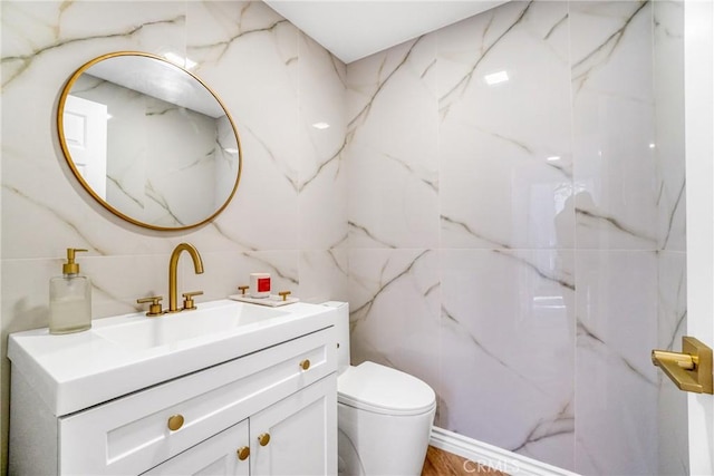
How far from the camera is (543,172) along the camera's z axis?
146cm

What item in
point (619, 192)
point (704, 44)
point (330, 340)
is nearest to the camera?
point (704, 44)

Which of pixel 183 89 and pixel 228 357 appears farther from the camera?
pixel 183 89

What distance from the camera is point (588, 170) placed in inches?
53.9

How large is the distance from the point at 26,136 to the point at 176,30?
0.66 m

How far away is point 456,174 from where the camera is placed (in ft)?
5.49

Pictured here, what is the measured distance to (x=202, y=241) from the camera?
1.29 metres

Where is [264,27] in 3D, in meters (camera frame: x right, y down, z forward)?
(-0.45, -1.04, 1.56)

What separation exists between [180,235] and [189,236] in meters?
0.03

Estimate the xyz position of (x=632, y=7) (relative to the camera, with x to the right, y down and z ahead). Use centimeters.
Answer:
(112, -94, 129)

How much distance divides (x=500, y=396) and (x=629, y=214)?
1.00 meters

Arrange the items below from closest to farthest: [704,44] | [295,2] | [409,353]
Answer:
[704,44] → [295,2] → [409,353]

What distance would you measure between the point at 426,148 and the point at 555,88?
2.08ft

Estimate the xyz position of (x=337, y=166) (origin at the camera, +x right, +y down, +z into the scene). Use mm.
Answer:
(-123, -449, 1996)

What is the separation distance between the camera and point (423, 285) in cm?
178

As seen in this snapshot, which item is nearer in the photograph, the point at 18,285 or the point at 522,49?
the point at 18,285

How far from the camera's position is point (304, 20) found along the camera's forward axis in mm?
1676

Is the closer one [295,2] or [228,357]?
[228,357]

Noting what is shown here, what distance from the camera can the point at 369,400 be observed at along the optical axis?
4.32ft

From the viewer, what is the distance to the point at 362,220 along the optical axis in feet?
6.57

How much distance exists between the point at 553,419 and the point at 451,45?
192 centimetres

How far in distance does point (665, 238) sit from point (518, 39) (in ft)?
3.53

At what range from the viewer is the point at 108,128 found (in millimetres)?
1052
